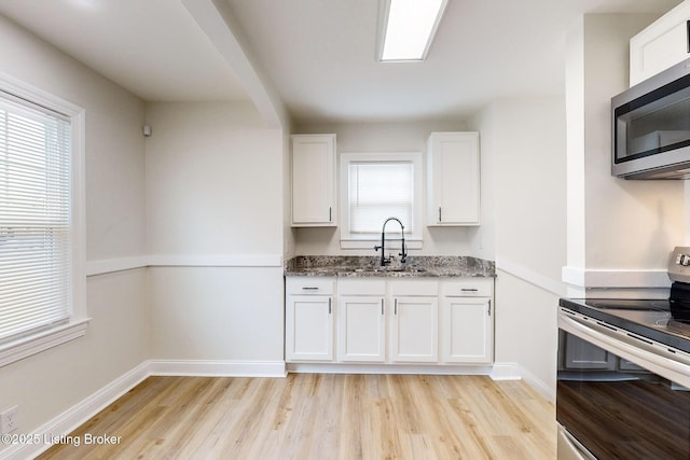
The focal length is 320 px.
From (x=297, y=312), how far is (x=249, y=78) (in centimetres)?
192

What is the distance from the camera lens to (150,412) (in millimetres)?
2287

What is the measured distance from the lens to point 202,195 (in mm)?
2889

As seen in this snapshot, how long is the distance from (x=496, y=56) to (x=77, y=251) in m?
3.10

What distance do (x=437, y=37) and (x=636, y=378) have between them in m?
1.89

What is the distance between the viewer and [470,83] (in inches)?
99.3

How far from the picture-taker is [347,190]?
3518 mm

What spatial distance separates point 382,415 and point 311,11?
2.54 metres

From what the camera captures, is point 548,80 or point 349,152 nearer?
point 548,80

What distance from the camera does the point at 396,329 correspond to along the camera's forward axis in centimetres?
284

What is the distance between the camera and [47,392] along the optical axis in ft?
6.34

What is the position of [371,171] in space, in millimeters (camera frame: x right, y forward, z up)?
(290, 3523, 640)

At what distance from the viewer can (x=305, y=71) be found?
2338mm

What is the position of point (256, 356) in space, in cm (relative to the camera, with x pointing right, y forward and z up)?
(-79, 287, -113)

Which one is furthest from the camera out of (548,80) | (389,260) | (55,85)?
(389,260)

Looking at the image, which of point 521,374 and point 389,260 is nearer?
point 521,374

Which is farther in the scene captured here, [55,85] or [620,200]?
[55,85]

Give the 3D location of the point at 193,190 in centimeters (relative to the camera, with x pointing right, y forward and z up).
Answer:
(-137, 289, 36)

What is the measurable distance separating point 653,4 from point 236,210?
9.86ft

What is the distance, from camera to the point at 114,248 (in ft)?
8.24

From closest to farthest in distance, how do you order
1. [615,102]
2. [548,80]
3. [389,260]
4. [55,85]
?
[615,102] → [55,85] → [548,80] → [389,260]

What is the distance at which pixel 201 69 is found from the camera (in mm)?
2312

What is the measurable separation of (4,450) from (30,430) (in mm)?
139
